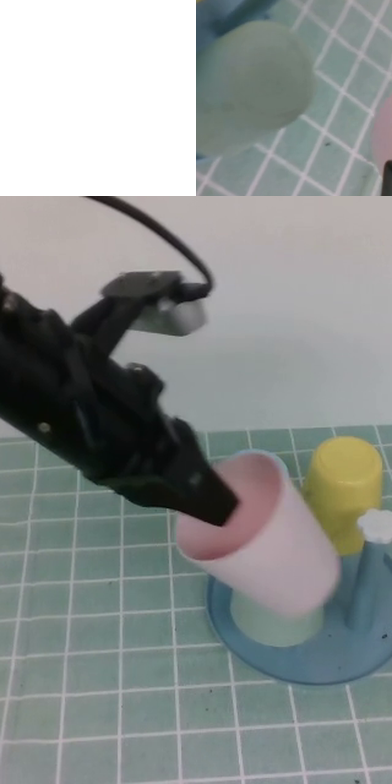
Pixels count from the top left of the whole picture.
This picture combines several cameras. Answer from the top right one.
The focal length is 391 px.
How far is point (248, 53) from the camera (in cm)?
19.8
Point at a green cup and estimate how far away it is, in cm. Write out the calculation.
Location: (237, 87)
Edge pixels: (212, 43), (266, 134)
Size in pixels = √((266 − 212)² + (134 − 43)²) = 106 px
Physical size ≈ 5.6 cm
Depth = focal length × physical size ÷ size in pixels = 391 × 5.6 ÷ 106 = 20.7 cm
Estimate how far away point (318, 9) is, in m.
0.397
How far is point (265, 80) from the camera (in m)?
0.199
